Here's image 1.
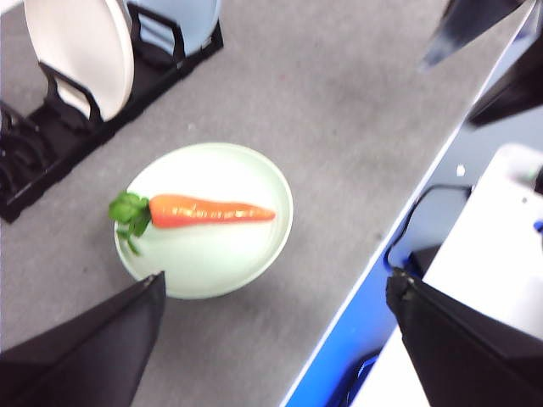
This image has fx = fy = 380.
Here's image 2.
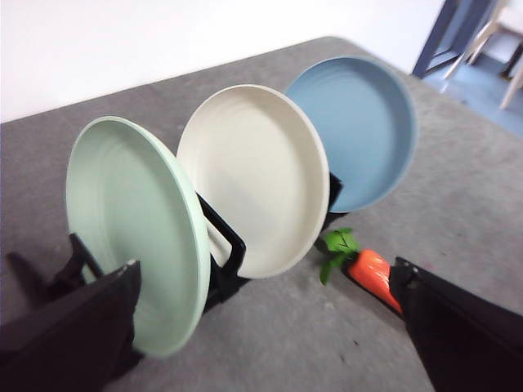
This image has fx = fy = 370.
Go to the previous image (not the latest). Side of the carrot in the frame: left.
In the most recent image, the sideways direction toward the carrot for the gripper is right.
